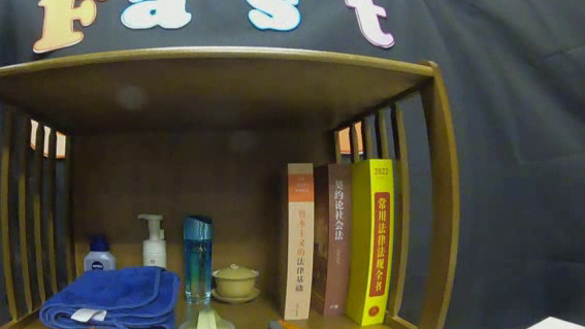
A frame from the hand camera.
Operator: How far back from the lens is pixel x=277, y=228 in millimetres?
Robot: Approximately 677 millimeters.
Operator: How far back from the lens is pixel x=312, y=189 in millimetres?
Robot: Approximately 519 millimeters.
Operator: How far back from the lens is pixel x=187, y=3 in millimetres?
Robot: Approximately 1123 millimeters.
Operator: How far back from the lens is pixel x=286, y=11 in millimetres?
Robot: Approximately 1219 millimeters.
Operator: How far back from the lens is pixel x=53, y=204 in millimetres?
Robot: Approximately 471 millimeters.
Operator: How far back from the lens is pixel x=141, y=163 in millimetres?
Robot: Approximately 626 millimeters.
